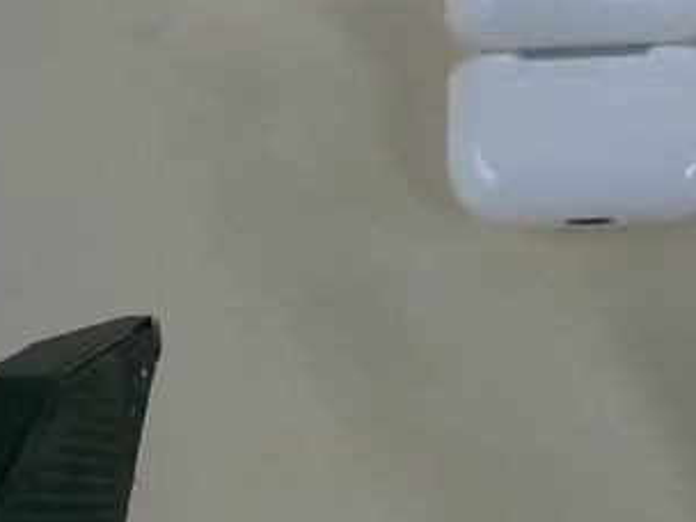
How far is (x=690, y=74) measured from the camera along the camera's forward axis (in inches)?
6.53

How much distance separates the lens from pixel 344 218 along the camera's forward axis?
7.37 inches

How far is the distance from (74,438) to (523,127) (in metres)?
0.114

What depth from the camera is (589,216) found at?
16.5 cm

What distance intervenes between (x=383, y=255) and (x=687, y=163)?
6.1cm

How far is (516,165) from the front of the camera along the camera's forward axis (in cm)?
16.5

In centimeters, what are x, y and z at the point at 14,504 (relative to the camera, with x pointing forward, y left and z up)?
(6.5, 2.4, -1.8)

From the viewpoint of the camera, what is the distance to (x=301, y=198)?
0.626 feet

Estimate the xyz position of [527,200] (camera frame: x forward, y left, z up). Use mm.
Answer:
(165, -33, 11)

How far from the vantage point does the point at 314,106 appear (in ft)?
0.657

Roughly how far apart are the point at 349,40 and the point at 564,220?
0.070m

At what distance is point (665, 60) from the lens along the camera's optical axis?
0.549ft

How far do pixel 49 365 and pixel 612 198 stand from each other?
114 millimetres

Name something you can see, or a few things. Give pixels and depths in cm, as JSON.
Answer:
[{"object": "white case", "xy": [594, 74], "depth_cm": 16.9}]

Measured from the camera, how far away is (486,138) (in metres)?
0.168
